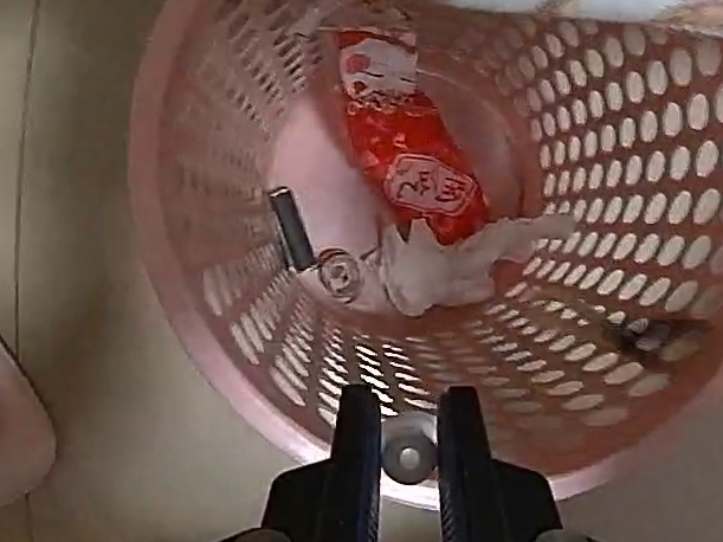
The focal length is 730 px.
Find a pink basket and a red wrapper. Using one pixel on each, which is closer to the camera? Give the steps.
Pink basket: at (662, 137), depth ≈ 33.0 cm
Red wrapper: at (405, 148), depth ≈ 40.5 cm
Compare the depths: 33.0 < 40.5
Closer: pink basket
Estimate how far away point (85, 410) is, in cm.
41.7
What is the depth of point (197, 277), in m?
0.235
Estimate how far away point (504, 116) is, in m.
0.455
